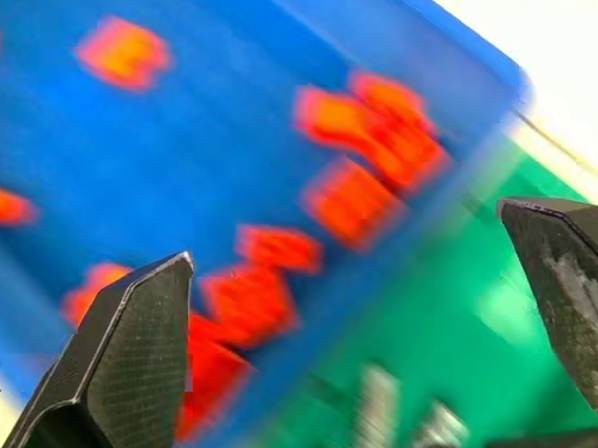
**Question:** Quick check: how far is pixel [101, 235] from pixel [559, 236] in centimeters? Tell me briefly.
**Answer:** Estimated: 19.7 centimetres.

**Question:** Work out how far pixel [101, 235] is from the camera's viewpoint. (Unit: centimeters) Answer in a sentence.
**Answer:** It's 22.1 centimetres away.

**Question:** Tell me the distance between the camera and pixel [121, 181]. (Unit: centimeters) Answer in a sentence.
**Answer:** That's 23.2 centimetres.

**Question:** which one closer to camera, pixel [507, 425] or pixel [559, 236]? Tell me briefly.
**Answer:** Pixel [559, 236], by the look of it.

